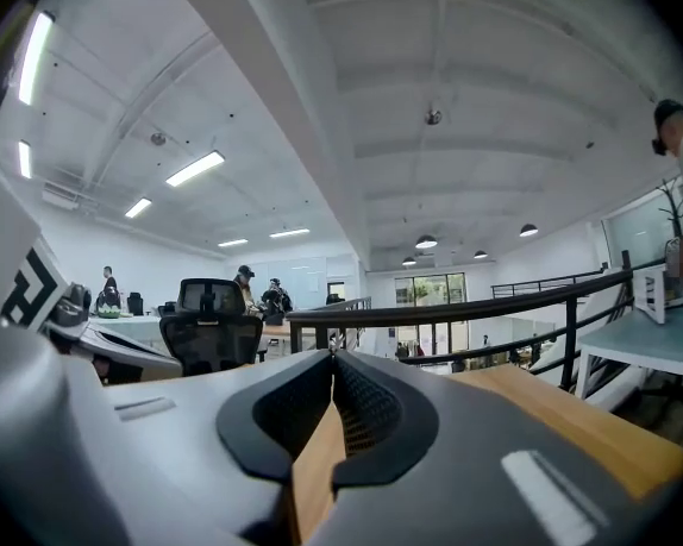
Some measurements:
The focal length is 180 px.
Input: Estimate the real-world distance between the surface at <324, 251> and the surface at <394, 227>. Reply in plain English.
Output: Looks like 2.40 metres.
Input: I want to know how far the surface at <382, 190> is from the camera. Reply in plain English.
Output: 4.05 metres.
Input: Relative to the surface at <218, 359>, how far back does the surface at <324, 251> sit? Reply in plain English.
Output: That's about 4.71 metres.
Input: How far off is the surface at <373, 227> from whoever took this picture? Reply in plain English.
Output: It's 5.59 metres away.
